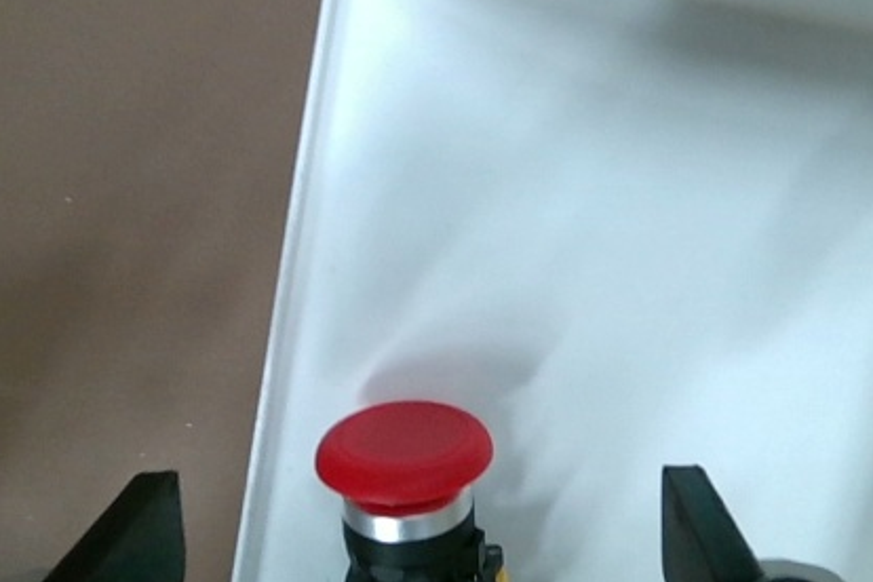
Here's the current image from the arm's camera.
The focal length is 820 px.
Input: What's the camera's distance to the button?
Output: Maybe 18.2 cm.
Input: Do you know how wide the button is?
Output: 2.8 cm
Input: What is the real-world size of the button at its longest?
Output: Best guess, 4.0 cm.
